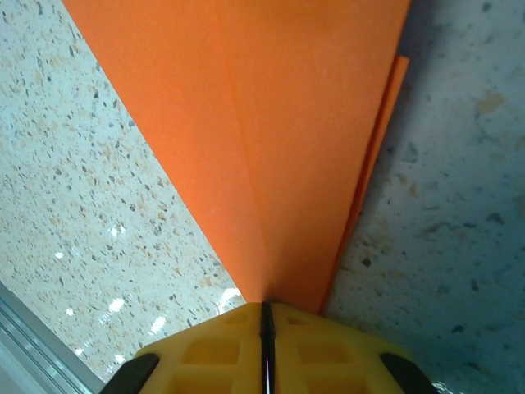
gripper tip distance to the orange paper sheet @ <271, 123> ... 2.2 in.
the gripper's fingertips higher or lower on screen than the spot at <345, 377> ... Higher.
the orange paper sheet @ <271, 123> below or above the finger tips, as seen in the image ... Above.
